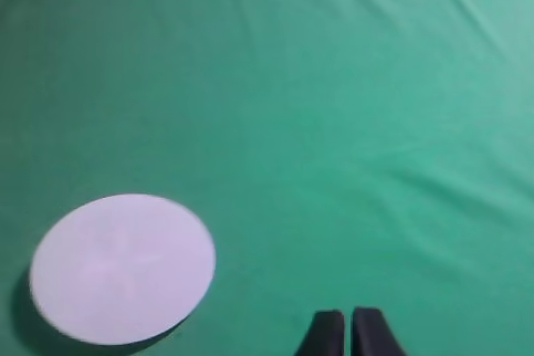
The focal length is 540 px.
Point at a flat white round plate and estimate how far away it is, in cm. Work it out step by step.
Position in the image: (122, 267)
Endpoints: (30, 269), (215, 269)
Size in the image = 215 − 30 = 185 px
True size ≈ 12.2 cm
Depth = focal length × true size ÷ size in the image = 540 × 12.2 ÷ 185 = 35.6 cm
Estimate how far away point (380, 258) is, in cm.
38.9
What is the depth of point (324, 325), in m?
0.108
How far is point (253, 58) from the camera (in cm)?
52.1
